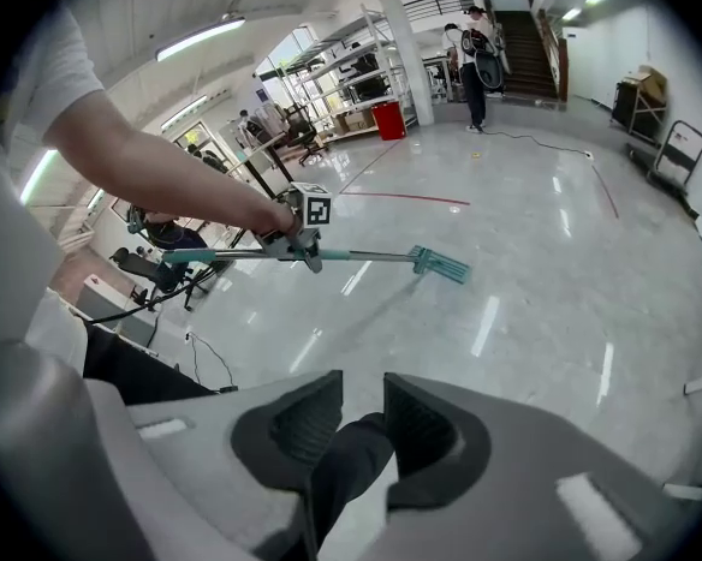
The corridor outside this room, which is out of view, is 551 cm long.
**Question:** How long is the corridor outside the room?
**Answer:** 551 cm

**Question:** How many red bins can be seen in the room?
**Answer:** One

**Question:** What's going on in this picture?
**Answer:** In a bright workshop-like room, someone uses a hand-held gripper device to hold a teal-handled mop over a shiny grey floor, with other people in the background.

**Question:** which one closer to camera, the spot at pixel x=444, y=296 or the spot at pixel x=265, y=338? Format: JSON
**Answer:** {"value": "spot at pixel x=444, y=296"}

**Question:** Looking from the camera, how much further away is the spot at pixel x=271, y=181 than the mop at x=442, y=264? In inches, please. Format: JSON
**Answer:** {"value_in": 80.6}

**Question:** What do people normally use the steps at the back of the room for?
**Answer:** Going up or down between floors

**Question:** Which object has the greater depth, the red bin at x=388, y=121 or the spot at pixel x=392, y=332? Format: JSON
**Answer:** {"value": "red bin at x=388, y=121"}

